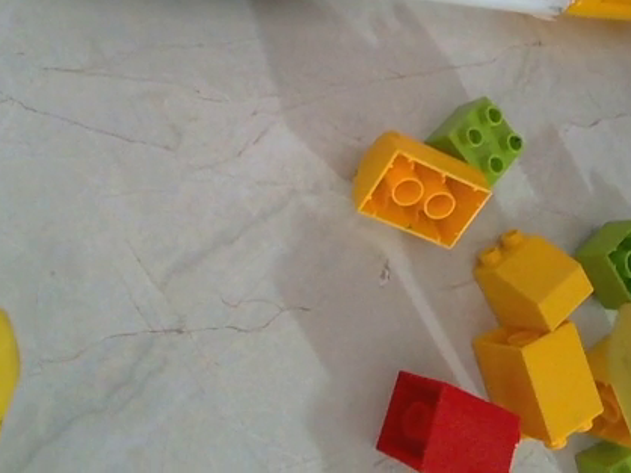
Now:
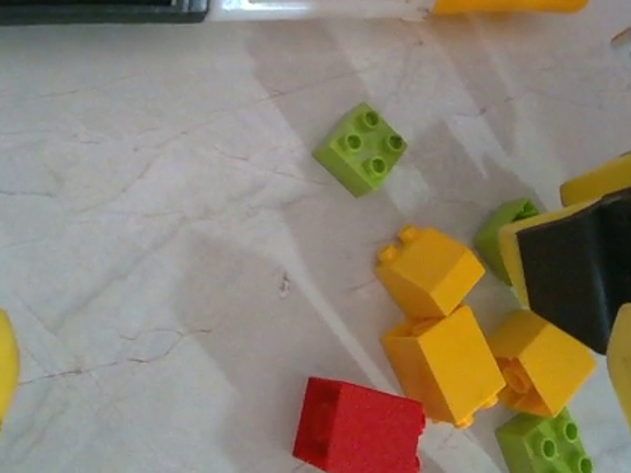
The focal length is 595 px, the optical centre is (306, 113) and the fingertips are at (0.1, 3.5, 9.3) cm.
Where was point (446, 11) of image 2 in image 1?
[577, 13]
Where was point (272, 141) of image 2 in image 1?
[386, 124]
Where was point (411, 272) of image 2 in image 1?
[517, 280]
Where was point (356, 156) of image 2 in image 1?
[474, 151]
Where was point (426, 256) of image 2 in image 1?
[534, 265]
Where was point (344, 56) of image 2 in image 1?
[466, 46]
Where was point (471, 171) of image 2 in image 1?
[578, 184]
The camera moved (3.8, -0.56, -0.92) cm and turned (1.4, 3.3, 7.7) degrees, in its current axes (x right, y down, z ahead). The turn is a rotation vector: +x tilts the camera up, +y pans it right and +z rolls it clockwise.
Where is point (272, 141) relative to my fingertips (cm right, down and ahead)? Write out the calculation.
Same point in image 1: (386, 124)
Lens distortion: small
Without the rotation = (386, 124) rotated by (-1.4, -3.3, -7.7) degrees = (353, 130)
Shift in x = 353 - 272 = 81 px
Pixels from centre = 353 - 306 = 47 px
Depth = (focal length * move right - pixels from centre * move ahead) / shift = (595 * 3.8 - 47 * (-0.92)) / 81 = (2261 - (-43.24)) / 81 = 2304.24 / 81 = 28.4 cm
Right of the camera = (x - centre x) * depth / focal length = (272 - 306) * 28.4 / 595 = -1.6 cm
Down from the camera = (y - centre y) * depth / focal length = (141 - 113) * 28.4 / 595 = 1.3 cm
Offset = (right, down, depth) - fingertips = (-1.6, 1.3, 28.4) - (0.1, 3.5, 9.3) = (-1.7, -2.2, 19.1) cm
If I closed now, would that point be between the fingertips? no
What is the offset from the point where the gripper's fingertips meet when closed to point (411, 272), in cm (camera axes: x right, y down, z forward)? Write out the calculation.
Same point in image 1: (517, 280)
Lens distortion: small
Without the rotation = (517, 280) rotated by (-1.4, -3.3, -7.7) degrees = (501, 265)
Shift in x = 501 - 411 = 90 px
Pixels from centre = 501 - 306 = 195 px
Depth = (focal length * move right - pixels from centre * move ahead) / shift = (595 * 3.8 - 195 * (-0.92)) / 90 = (2261 - (-179.4)) / 90 = 2440.4 / 90 = 27.1 cm
Right of the camera = (x - centre x) * depth / focal length = (411 - 306) * 27.1 / 595 = 4.8 cm
Down from the camera = (y - centre y) * depth / focal length = (272 - 113) * 27.1 / 595 = 7.2 cm
Offset = (right, down, depth) - fingertips = (4.8, 7.2, 27.1) - (0.1, 3.5, 9.3) = (4.7, 3.7, 17.8) cm
If I closed now, would that point be between the fingertips? no
